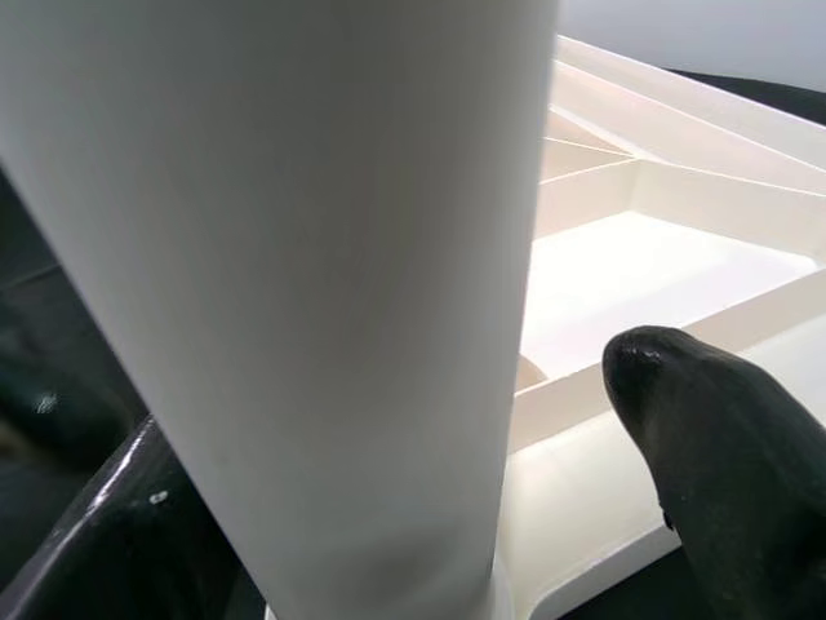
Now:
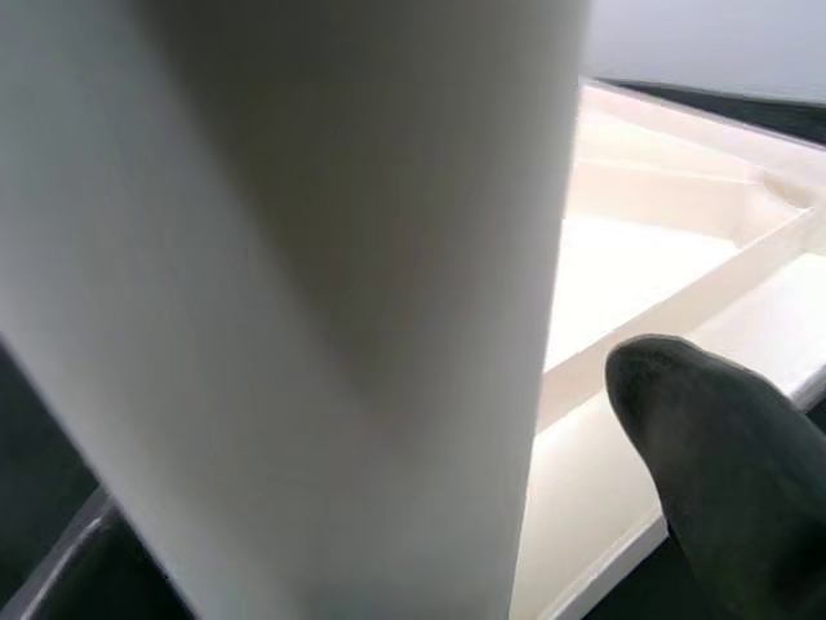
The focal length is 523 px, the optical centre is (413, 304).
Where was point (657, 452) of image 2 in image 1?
on the gripper
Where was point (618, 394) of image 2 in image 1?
on the gripper
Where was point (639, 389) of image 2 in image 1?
on the gripper
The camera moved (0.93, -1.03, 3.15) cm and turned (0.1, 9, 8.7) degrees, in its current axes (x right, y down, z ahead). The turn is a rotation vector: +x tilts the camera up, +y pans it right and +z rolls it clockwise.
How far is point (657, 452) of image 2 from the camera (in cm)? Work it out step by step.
Match in image 1: it moves with the camera, so can't triangulate
Depth ≈ 7.6 cm
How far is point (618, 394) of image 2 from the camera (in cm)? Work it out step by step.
Match in image 1: it moves with the camera, so can't triangulate
Depth ≈ 8.8 cm
